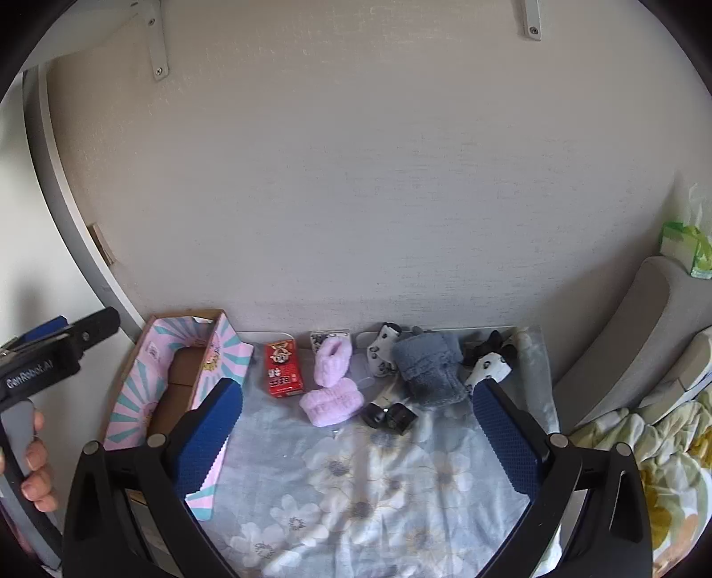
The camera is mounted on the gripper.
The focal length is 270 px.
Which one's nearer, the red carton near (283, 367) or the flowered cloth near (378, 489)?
the flowered cloth

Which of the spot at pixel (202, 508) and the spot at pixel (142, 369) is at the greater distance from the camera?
the spot at pixel (142, 369)

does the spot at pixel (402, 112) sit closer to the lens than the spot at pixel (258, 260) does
yes

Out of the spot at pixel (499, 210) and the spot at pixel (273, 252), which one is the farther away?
the spot at pixel (273, 252)

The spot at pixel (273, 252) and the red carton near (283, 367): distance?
approx. 0.179 m

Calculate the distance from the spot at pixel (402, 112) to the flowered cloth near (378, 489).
approx. 0.412 m

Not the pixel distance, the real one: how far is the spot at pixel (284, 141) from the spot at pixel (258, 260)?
approx. 0.167 m

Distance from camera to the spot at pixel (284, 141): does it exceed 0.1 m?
yes

